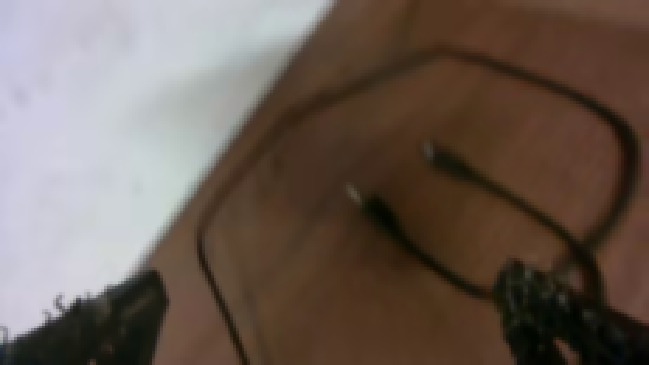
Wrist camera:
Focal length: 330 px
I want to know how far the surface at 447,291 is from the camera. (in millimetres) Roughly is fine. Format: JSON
{"estimate_mm": 180}

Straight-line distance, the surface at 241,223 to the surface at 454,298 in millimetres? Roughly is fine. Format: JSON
{"estimate_mm": 153}

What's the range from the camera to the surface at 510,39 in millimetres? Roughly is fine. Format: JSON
{"estimate_mm": 212}

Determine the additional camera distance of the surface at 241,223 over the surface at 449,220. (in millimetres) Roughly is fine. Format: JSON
{"estimate_mm": 57}

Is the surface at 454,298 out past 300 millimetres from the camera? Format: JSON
{"estimate": false}

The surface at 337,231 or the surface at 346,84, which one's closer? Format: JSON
{"estimate": "surface at 337,231"}

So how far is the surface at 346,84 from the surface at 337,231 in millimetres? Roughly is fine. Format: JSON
{"estimate_mm": 113}

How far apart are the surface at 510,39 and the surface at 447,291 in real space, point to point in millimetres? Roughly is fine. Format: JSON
{"estimate_mm": 166}

